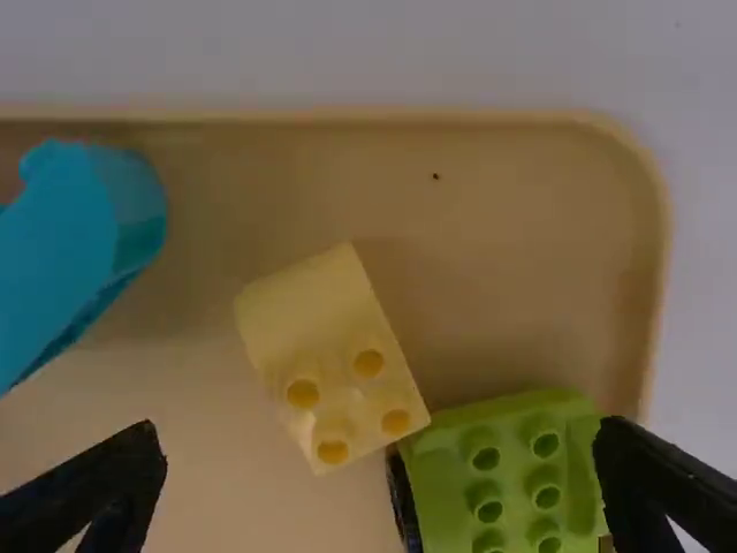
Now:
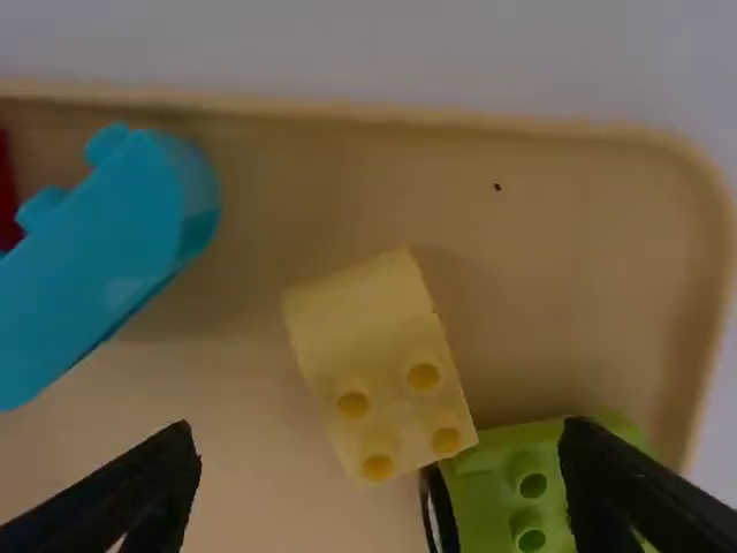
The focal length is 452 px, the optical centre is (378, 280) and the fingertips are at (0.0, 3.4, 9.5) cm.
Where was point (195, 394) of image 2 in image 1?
[159, 393]
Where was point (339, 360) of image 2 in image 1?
[286, 352]
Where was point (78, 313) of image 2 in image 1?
[30, 322]
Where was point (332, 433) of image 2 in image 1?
[286, 423]
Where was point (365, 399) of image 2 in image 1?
[315, 387]
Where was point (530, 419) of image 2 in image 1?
[487, 398]
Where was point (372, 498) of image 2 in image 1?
[338, 483]
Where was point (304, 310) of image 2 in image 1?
[253, 307]
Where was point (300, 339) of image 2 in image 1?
[249, 335]
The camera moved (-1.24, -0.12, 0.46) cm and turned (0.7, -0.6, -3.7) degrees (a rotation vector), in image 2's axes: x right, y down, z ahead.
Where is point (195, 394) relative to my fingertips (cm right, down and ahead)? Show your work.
In image 1: (159, 393)
Lens distortion: small
With the camera's turn undone = (159, 393) rotated by (-0.7, 0.6, 3.7) degrees = (157, 384)
Parallax in x = 157 - 195 = -38 px
Pixels from centre = 157 - 378 = -221 px
Depth = (focal length · move right - pixels from centre · move ahead) / parallax = (452 · (-1.24) - (-221) · 0.46) / (-38) = (-560.48 - (-101.66)) / (-38) = -458.82 / (-38) = 12.1 cm
Right of the camera = (x - centre x) · depth / focal length = (195 - 378) · 12.1 / 452 = -4.9 cm
Down from the camera = (y - centre y) · depth / focal length = (394 - 280) · 12.1 / 452 = 3.1 cm
From the fingertips = (right, down, depth) - fingertips = (-4.9, 3.1, 12.1) - (0.0, 3.4, 9.5) = (-4.9, -0.3, 2.6) cm
Between the fingers? no
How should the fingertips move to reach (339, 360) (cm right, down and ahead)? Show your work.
In image 1: (286, 352)
Lens distortion: small
With the camera's turn undone = (286, 352) rotated by (-0.7, 0.6, 3.7) degrees = (286, 352)
Parallax in x = 286 - 339 = -53 px
Pixels from centre = 286 - 378 = -92 px
Depth = (focal length · move right - pixels from centre · move ahead) / parallax = (452 · (-1.24) - (-92) · 0.46) / (-53) = (-560.48 - (-42.32)) / (-53) = -518.16 / (-53) = 9.8 cm
Right of the camera = (x - centre x) · depth / focal length = (339 - 378) · 9.8 / 452 = -0.8 cm
Down from the camera = (y - centre y) · depth / focal length = (360 - 280) · 9.8 / 452 = 1.7 cm
From the fingertips = (right, down, depth) - fingertips = (-0.8, 1.7, 9.8) - (0.0, 3.4, 9.5) = (-0.8, -1.7, 0.3) cm
Between the fingers? maybe
